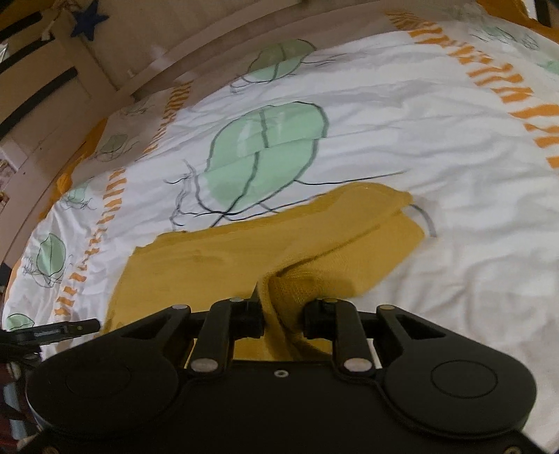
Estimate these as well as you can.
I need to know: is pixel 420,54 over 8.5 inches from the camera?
Yes.
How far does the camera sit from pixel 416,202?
Roughly 8.6 inches.
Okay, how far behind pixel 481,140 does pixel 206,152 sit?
Roughly 10.2 inches.
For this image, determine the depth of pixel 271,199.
Roughly 12.7 inches.
